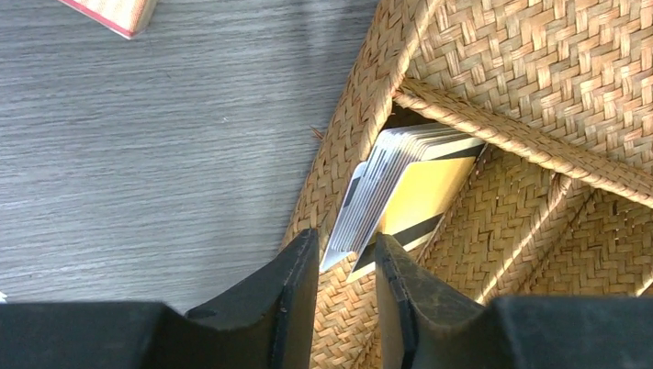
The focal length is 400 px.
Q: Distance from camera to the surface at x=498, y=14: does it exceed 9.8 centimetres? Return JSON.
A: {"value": true}
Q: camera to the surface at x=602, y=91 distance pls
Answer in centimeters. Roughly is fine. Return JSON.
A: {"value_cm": 20}
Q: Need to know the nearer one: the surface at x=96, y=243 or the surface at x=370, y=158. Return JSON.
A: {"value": "surface at x=370, y=158"}
